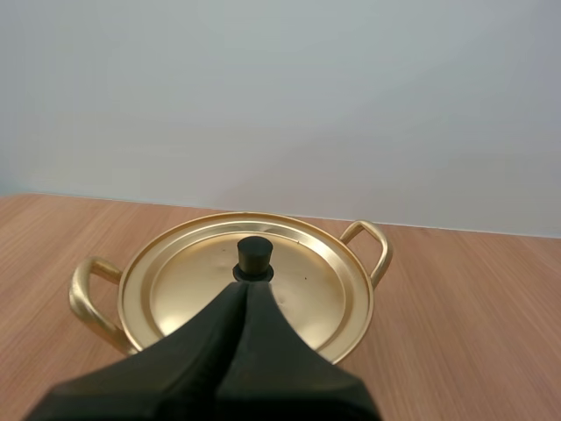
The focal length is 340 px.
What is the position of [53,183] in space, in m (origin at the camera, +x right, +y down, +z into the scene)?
(-0.295, -0.033, 0.427)

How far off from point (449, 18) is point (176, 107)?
0.29m

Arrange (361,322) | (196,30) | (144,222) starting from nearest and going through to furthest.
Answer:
(361,322)
(196,30)
(144,222)

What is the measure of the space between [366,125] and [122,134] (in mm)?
281

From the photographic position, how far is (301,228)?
0.917 feet

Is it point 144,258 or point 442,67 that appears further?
point 442,67

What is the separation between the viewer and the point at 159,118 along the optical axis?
0.38 m

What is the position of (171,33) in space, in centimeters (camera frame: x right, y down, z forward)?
(-11.6, -17.7, 33.9)

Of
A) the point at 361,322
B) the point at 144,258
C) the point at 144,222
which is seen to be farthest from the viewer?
the point at 144,222

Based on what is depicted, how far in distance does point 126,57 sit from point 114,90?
3.9 cm

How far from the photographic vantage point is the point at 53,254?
1.112 feet

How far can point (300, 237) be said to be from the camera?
275mm

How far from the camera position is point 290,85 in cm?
36.4

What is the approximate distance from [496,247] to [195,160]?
0.39 metres

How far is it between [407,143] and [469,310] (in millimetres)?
191

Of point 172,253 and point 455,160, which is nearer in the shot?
point 172,253

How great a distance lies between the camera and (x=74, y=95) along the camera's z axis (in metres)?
0.37

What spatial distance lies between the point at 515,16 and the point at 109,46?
0.41 metres

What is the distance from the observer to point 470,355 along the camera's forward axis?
0.28 metres

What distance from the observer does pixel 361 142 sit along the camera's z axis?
1.298 ft

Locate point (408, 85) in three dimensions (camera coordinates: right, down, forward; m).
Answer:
(0.130, -0.133, 0.363)

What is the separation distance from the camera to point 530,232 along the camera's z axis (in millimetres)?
457

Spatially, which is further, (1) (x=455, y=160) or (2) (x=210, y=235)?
(1) (x=455, y=160)
